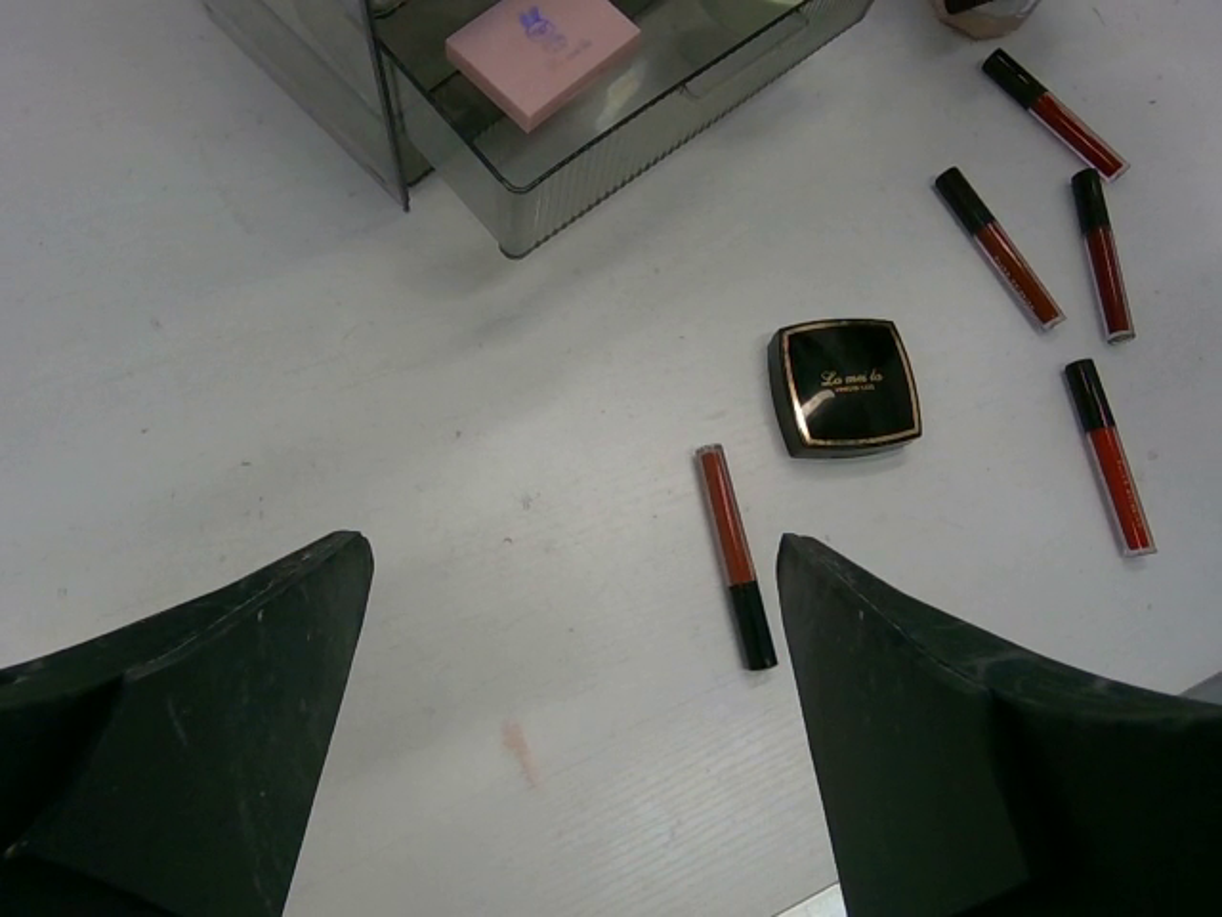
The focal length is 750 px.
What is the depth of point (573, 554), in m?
0.342
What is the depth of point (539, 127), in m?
0.359
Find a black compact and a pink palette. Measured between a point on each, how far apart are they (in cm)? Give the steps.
Black compact: pixel (848, 386), depth ≈ 36.0 cm
Pink palette: pixel (543, 35), depth ≈ 33.1 cm
Gap in the image plane ≈ 21.1 cm
Depth gap = 36.0 - 33.1 = 2.9 cm
Straight-line distance = sqrt(gap in the image plane^2 + depth gap^2) = sqrt(21.1^2 + 2.9^2) = 21.3 cm
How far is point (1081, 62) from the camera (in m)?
0.461
